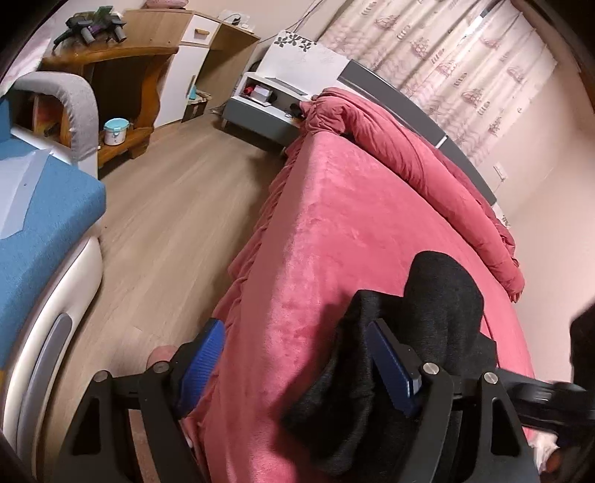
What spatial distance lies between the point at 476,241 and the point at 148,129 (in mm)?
1650

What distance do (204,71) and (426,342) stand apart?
206.8cm

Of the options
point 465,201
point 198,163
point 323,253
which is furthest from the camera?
point 198,163

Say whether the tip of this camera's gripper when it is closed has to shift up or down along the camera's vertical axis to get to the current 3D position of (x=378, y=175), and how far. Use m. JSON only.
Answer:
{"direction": "up", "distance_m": 0.291}

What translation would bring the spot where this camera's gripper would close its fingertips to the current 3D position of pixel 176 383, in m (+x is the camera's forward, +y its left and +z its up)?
(-0.069, 0.040, -0.008)

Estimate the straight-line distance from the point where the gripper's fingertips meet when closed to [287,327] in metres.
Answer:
0.08

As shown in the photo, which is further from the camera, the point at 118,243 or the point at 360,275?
the point at 118,243

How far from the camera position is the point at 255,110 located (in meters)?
1.20

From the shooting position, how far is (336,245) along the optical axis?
310 mm

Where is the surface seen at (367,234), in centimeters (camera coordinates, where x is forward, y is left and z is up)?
(37.3, -12.5, 4.1)

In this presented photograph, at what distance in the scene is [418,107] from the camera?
1286mm

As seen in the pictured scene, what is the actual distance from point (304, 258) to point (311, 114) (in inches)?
29.18

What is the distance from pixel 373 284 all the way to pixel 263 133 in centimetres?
134.3

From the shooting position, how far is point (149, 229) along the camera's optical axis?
0.69 metres

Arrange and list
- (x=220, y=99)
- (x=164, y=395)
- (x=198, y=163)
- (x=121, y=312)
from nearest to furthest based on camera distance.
(x=164, y=395), (x=121, y=312), (x=198, y=163), (x=220, y=99)

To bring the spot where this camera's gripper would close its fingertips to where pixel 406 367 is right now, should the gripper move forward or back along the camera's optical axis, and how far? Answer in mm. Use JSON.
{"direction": "back", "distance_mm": 59}

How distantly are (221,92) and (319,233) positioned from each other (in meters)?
1.78

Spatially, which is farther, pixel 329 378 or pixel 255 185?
pixel 255 185

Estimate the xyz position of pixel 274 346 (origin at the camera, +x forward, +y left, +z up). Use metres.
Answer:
(0.192, 0.017, -0.078)

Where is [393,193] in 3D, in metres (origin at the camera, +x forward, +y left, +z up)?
(0.595, -0.284, 0.185)

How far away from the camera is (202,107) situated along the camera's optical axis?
1.30 metres

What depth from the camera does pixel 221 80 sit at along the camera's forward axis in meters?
1.33

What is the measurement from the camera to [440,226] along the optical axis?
0.69m

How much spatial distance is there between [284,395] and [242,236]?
0.78 metres

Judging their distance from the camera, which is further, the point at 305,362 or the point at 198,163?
the point at 198,163

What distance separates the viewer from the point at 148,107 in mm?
689

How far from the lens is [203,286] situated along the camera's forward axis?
0.68 metres
